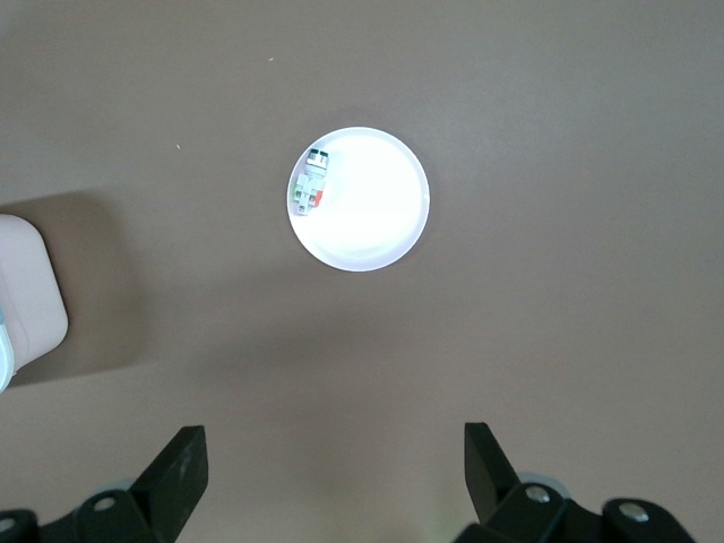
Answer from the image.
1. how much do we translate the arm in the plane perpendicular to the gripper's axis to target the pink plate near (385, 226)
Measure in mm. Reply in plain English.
In the wrist camera view, aligning the jaws with the pink plate near (385, 226) takes a move of 42 millimeters right and 72 millimeters up.
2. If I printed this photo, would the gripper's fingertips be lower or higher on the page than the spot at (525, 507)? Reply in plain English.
In the photo, the gripper's fingertips appear higher than the spot at (525, 507).
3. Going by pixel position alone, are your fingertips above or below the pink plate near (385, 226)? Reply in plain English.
The fingertips appear below the pink plate near (385, 226) in the photo.
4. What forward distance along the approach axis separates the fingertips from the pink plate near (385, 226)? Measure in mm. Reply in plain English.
The pink plate near (385, 226) lies ahead of the gripper tips, along the gripper axis, by 432 millimeters.
